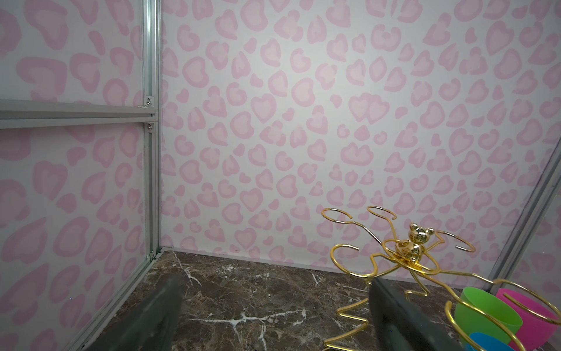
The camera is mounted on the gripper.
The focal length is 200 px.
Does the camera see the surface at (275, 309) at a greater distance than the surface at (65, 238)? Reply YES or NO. YES
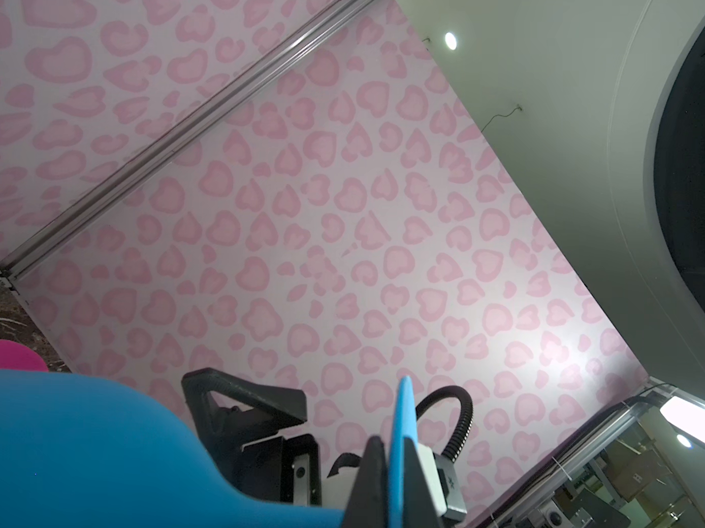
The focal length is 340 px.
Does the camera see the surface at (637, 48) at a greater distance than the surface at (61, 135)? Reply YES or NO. YES
